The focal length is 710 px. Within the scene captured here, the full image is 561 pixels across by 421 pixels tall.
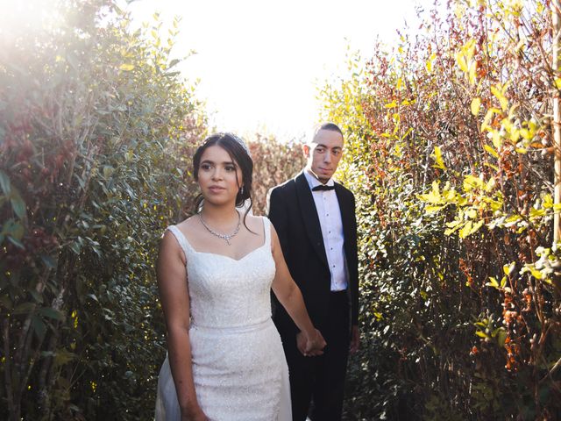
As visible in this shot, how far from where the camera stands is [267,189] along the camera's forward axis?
13.5 m

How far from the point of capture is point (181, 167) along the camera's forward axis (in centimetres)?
734

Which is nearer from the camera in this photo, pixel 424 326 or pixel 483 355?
pixel 483 355

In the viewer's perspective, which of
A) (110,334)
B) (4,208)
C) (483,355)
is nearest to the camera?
(4,208)

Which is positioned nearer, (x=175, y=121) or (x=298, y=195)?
(x=298, y=195)

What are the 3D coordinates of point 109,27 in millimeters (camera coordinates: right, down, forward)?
(-776, -828, 3203)

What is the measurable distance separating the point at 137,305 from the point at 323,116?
381 centimetres

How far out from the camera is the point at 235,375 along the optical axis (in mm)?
3115

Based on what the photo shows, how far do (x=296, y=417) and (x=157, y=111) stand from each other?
258 centimetres

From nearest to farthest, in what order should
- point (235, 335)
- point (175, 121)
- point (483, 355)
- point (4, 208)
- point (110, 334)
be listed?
point (4, 208)
point (235, 335)
point (483, 355)
point (110, 334)
point (175, 121)

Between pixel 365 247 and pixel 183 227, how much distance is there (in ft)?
9.07

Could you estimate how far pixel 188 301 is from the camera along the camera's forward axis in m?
3.05

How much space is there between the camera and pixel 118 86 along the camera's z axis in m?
4.09

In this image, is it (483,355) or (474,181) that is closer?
(474,181)

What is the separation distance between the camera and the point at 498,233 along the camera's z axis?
3.69m

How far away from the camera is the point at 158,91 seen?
5.58 m

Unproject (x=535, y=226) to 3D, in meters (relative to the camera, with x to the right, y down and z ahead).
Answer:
(1.05, 0.07, 2.91)

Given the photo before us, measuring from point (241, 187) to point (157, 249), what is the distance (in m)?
2.79

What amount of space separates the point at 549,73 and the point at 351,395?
402cm

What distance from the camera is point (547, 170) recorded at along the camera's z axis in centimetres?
329

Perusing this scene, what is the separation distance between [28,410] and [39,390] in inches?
7.0

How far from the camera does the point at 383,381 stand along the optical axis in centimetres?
557

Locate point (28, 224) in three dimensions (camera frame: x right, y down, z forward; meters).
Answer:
(-1.00, 0.05, 2.81)
